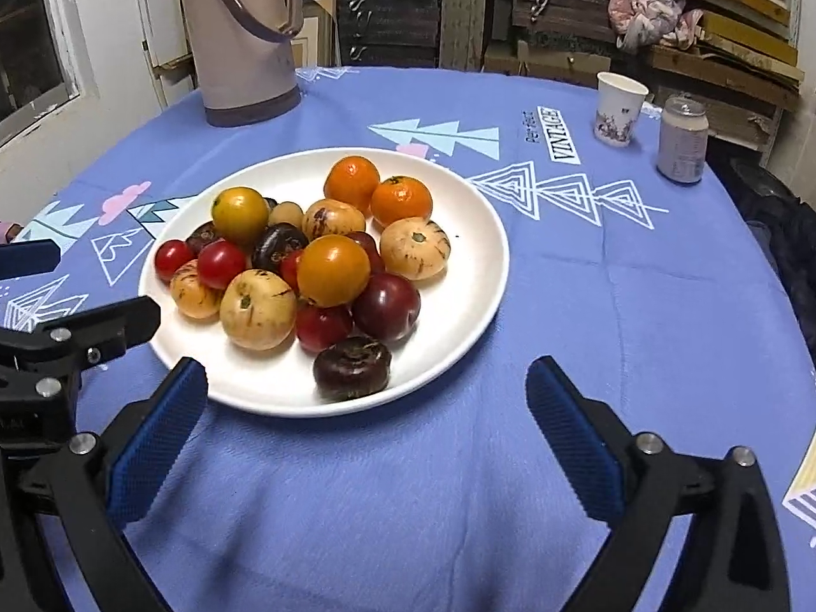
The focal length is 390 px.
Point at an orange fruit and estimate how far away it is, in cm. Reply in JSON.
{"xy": [401, 197], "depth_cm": 28.2}
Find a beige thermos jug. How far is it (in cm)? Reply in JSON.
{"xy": [242, 21], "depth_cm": 42.9}
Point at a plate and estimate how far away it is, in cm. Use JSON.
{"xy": [461, 300], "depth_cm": 24.3}
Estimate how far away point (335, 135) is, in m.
0.47
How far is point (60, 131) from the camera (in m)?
1.03
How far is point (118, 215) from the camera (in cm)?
38.1
